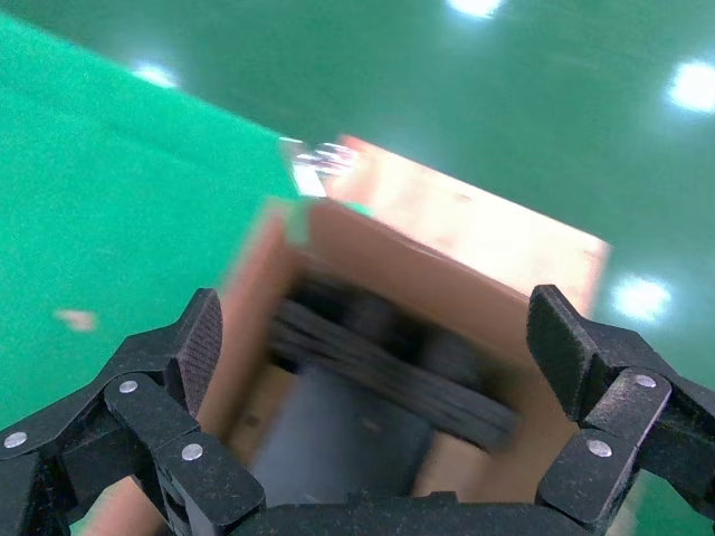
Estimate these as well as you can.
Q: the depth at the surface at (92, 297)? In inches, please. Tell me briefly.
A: Relative to the camera, the surface at (92, 297) sits at a depth of 20.0 inches.
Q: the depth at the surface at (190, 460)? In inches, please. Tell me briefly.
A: Relative to the camera, the surface at (190, 460) sits at a depth of 3.1 inches.
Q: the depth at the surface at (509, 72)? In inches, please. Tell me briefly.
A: Relative to the camera, the surface at (509, 72) sits at a depth of 23.2 inches.
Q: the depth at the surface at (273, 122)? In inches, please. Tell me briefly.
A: Relative to the camera, the surface at (273, 122) sits at a depth of 21.9 inches.
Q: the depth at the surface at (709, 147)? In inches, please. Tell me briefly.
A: Relative to the camera, the surface at (709, 147) sits at a depth of 23.2 inches.
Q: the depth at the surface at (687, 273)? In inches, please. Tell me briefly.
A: Relative to the camera, the surface at (687, 273) sits at a depth of 22.1 inches.
